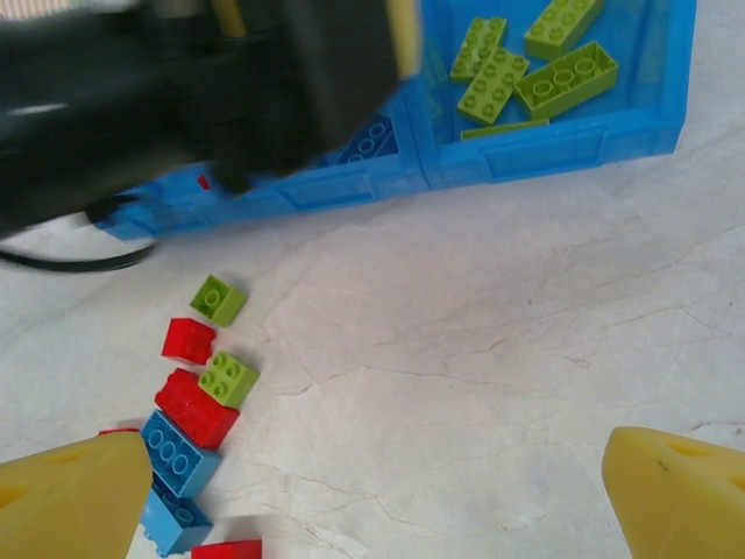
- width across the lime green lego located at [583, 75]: 4 centimetres
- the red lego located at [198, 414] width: 3 centimetres
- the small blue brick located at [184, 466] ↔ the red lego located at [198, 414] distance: 4 centimetres
